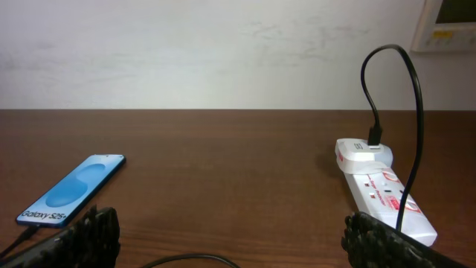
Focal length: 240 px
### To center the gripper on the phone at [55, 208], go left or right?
left

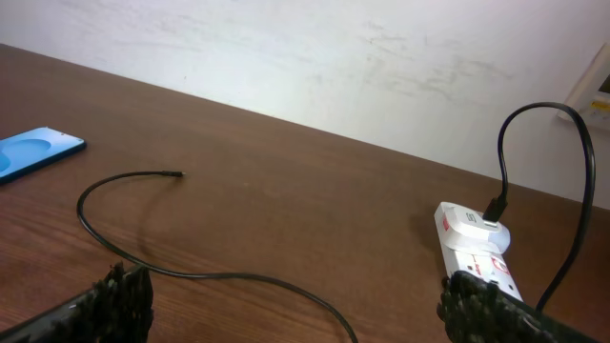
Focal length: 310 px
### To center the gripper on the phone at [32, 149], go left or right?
left

